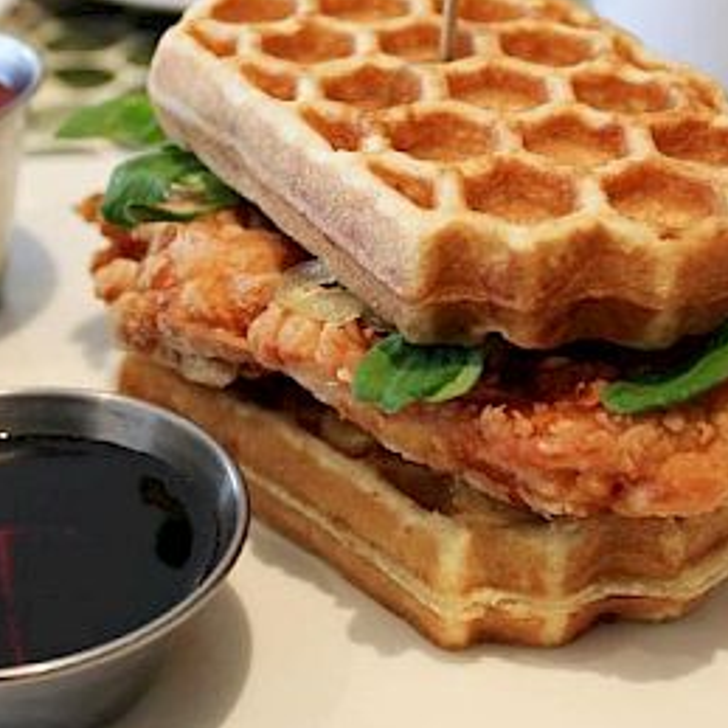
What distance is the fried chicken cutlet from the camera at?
36.5 cm.
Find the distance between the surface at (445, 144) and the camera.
39.4 cm.
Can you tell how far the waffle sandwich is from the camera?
35.9 cm.
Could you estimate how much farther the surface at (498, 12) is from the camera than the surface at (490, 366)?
7.4 cm.
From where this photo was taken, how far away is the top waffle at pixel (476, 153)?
39.0 cm.
